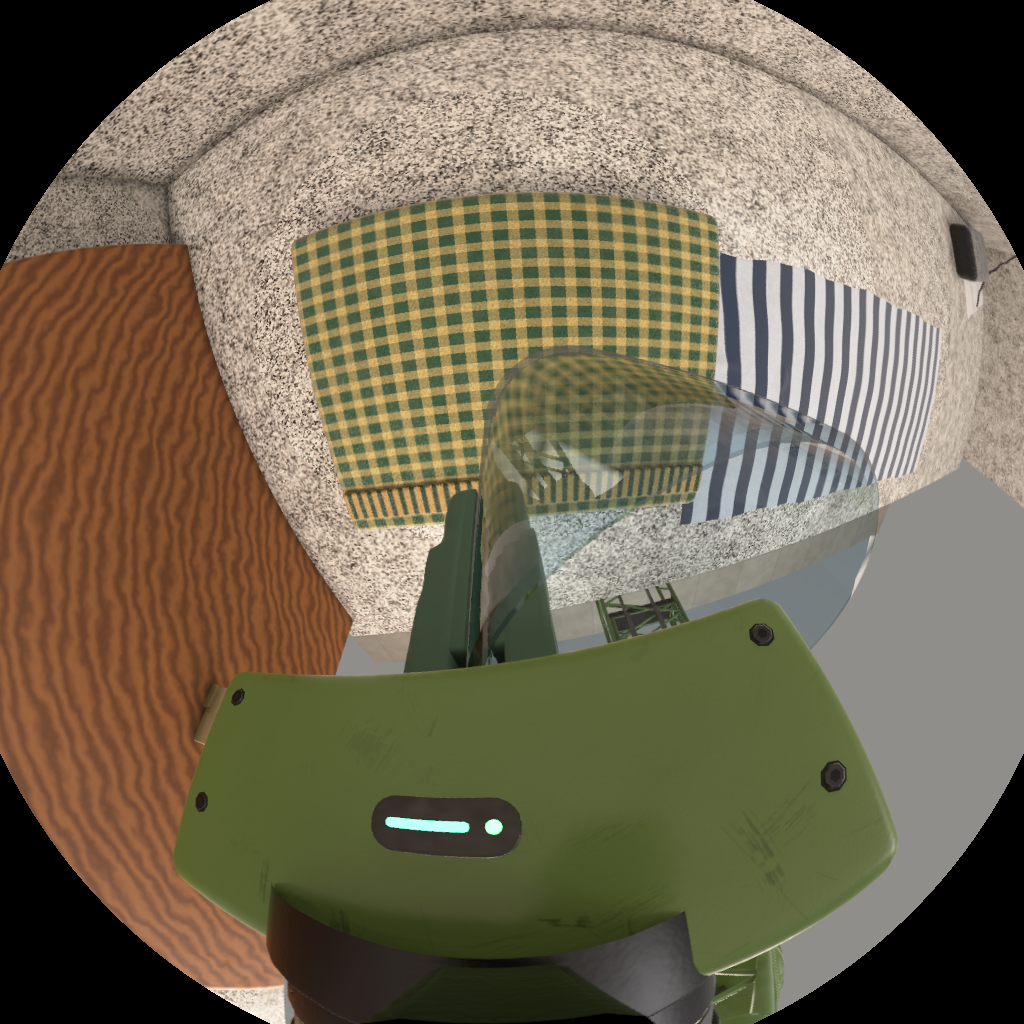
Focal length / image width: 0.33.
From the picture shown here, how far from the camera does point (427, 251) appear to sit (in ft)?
1.276

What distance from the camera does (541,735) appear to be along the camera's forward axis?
1.43 inches

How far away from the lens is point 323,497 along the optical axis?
0.713m

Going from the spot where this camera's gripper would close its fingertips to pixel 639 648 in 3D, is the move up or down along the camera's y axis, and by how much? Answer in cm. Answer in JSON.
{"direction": "down", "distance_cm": 3.0}

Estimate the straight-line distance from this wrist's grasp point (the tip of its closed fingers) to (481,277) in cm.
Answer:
43.2

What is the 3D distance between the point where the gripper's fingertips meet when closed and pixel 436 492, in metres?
0.468

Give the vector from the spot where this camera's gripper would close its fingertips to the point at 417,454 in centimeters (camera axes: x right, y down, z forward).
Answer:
(-15.4, -8.9, 42.2)

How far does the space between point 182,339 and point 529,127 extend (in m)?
0.783

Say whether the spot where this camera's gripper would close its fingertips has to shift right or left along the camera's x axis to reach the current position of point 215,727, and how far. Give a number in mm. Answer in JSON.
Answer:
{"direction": "left", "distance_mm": 49}

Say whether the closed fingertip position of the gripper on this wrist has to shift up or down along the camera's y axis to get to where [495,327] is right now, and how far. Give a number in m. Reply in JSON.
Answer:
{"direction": "up", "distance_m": 0.267}

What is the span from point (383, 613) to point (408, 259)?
0.889m

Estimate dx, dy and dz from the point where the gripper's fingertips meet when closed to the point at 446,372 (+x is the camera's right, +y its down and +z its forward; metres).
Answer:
(-0.093, -0.207, 0.350)

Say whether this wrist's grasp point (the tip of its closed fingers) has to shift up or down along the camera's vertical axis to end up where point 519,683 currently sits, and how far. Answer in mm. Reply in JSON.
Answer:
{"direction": "down", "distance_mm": 34}

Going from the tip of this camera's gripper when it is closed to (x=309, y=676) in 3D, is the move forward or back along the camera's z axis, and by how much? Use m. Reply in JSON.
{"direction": "back", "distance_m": 0.095}

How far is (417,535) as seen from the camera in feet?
2.564

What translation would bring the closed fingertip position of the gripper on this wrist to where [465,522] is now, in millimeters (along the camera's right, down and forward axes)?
(-5, 13, -39)

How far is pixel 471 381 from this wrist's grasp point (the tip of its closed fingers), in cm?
41.3

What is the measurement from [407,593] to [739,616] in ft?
3.032

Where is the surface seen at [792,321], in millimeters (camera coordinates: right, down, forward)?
(651, -442, 513)

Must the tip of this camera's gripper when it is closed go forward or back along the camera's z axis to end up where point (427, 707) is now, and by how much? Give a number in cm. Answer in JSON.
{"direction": "back", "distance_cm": 10.3}
